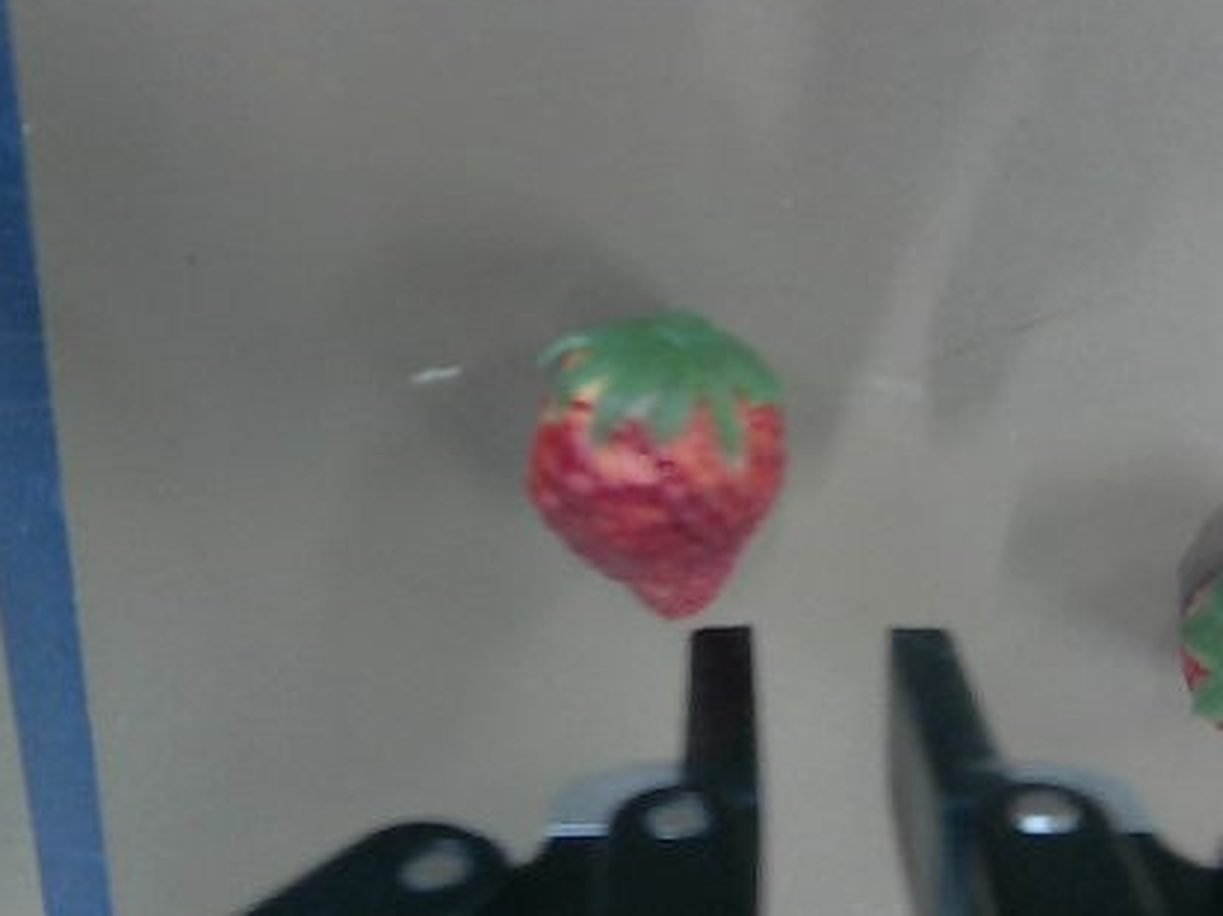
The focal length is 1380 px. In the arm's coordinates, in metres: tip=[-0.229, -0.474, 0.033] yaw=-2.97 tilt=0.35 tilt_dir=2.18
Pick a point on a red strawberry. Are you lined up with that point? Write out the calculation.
Red strawberry: at (660, 456)
Going straight down, the gripper lands at: (825, 717)
Offset right in the image ≈ -0.016 m
Offset up in the image ≈ 0.024 m
Image right, in the arm's axes = (cos(yaw), sin(yaw)) = (cos(-2.97), sin(-2.97)) = (-0.985, -0.171)
Image up, in the arm's axes = (-sin(yaw), cos(yaw)) = (0.171, -0.985)
Move = offset right × image right + offset up × image up = -0.016 × (-0.985, -0.171) + 0.024 × (0.171, -0.985) = (0.020, -0.021) m
New position = tip + move = (-0.229, -0.474) + (0.020, -0.021) = (-0.209, -0.495) m
Distance to move = √(0.020² + (-0.021)²) = 0.029 m
Lined up (within 0.02 m)? 0.029 ≥ 0.02, so no
